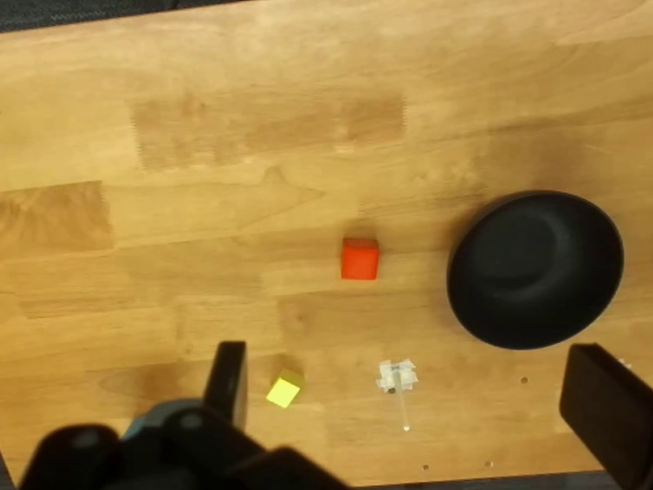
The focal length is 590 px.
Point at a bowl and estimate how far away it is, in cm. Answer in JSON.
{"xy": [536, 271], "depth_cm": 65.0}
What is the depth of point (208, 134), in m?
0.602
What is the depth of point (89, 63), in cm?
57.5
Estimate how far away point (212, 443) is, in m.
0.107
